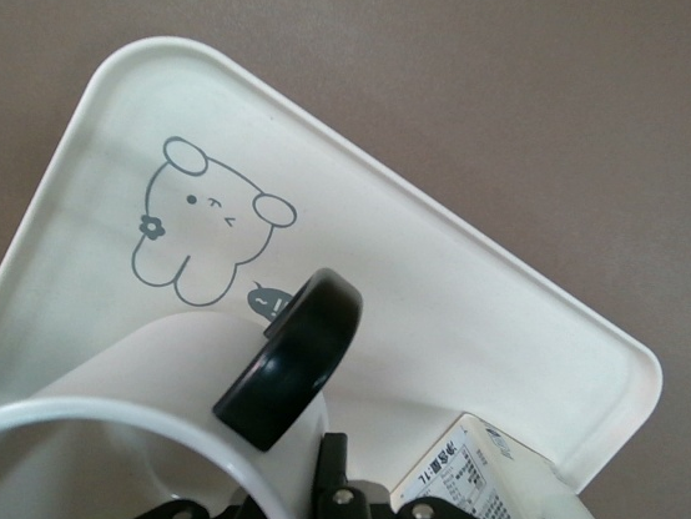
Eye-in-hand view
depth of the milk near (508,485)	8 in
point-to-point distance the white cup near (96,417)–the milk near (508,485)	7 in
the spot at (410,197) range from camera	9 in
the white cup near (96,417) depth	4 in
range to the spot at (38,460)	6 in
camera range to the tray near (445,261)	9 in
distance camera to the spot at (69,125)	7 in
